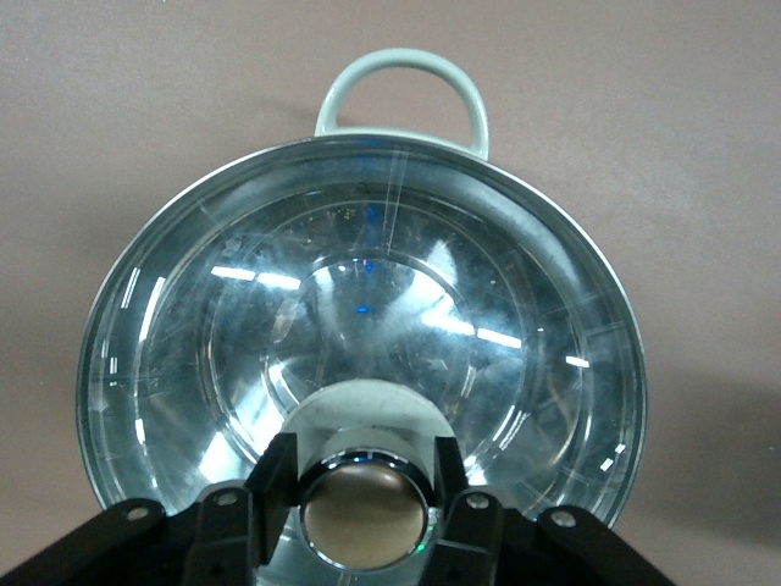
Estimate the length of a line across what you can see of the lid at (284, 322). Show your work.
Actual span ≈ 23.9 cm
Edge pixels: (90, 318), (637, 331)
Span in the image = √((637 − 90)² + (331 − 318)²) = 547 px
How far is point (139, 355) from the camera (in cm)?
21.1
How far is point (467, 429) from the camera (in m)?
0.241
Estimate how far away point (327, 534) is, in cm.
15.2
